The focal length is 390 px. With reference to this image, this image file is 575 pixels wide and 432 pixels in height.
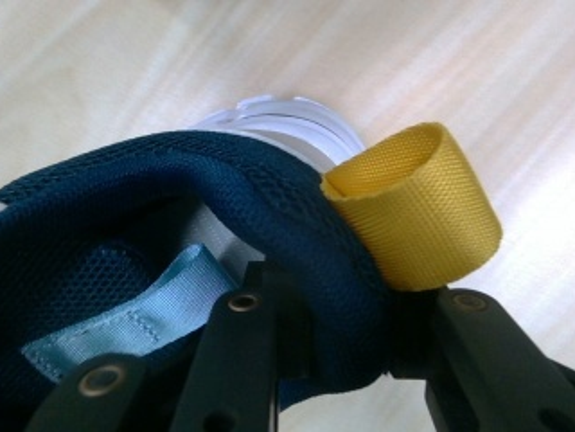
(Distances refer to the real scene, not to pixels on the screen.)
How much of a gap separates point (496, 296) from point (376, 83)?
0.109 m

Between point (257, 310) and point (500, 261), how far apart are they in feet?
0.466

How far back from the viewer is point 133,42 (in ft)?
0.529

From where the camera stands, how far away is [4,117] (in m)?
0.162

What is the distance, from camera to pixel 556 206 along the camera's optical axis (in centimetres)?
17.1

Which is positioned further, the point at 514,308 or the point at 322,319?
the point at 514,308

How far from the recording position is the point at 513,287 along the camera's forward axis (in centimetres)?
17.3

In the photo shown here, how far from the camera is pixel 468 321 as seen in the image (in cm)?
6.8

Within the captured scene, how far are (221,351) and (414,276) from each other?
0.038 m

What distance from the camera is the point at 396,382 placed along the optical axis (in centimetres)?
17.6

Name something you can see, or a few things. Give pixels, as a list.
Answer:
- navy shoe (141, 236)

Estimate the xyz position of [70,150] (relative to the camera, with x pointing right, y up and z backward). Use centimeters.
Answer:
(-9.0, 2.7, -16.4)

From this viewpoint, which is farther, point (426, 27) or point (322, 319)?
point (426, 27)

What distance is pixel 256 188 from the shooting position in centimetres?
7.7

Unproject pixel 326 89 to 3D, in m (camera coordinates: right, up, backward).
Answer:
(0.017, 0.054, -0.165)

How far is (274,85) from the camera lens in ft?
0.539

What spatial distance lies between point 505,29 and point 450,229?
14.3 cm
